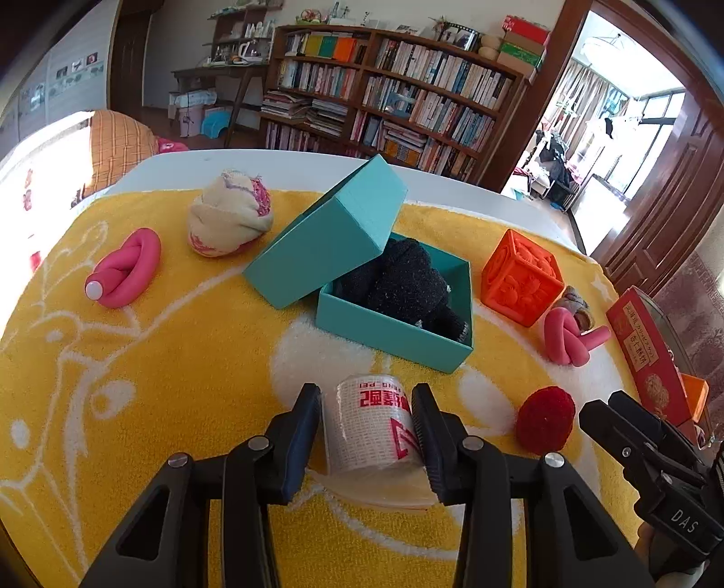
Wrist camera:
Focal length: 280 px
[request] Tell me the distance from the viewpoint to the yellow towel at column 181, row 362. [inches]
[reply] 4.8
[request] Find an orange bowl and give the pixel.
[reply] Not in view
[request] From the camera, how far is the teal box? [inches]
[reply] 5.7
[request] I want to know how far the spot at pixel column 178, row 299 is from the spot at pixel column 498, row 265. [inches]
[reply] 9.2
[request] is the camera less than 10 inches away from the spot at pixel column 256, row 306
(Y/N)
[reply] Y
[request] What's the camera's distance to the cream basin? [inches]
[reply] No cream basin visible
